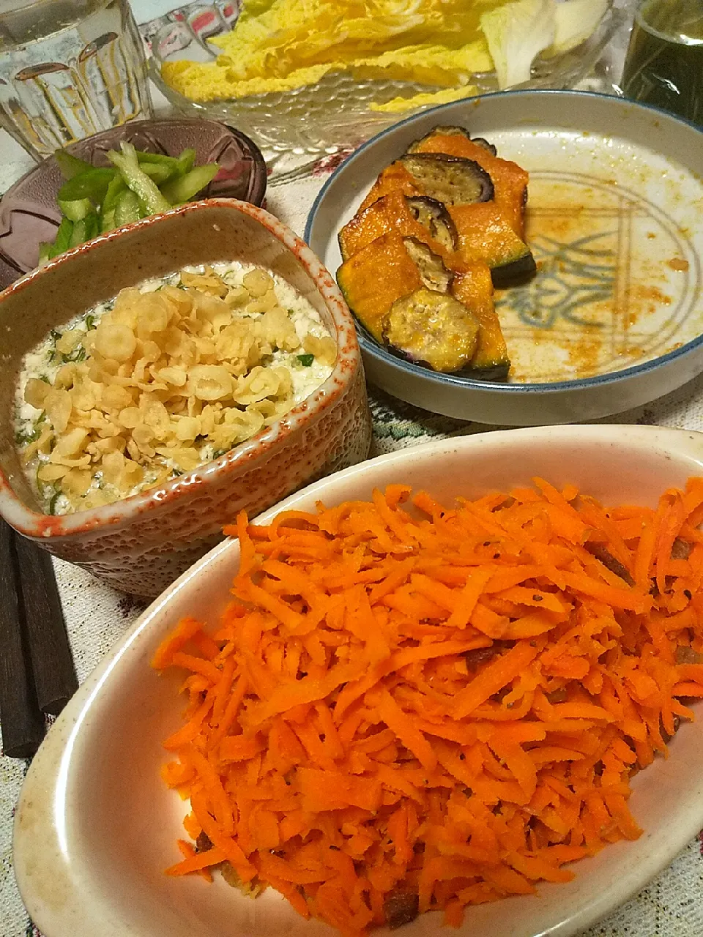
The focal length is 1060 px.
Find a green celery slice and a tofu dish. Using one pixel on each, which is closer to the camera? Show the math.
Green celery slice: at (190, 184), depth ≈ 48.1 cm
Tofu dish: at (163, 382), depth ≈ 37.7 cm
Comparison: 37.7 < 48.1
Answer: tofu dish
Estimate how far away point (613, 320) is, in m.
0.445
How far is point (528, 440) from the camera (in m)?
0.360
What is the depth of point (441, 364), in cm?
41.3
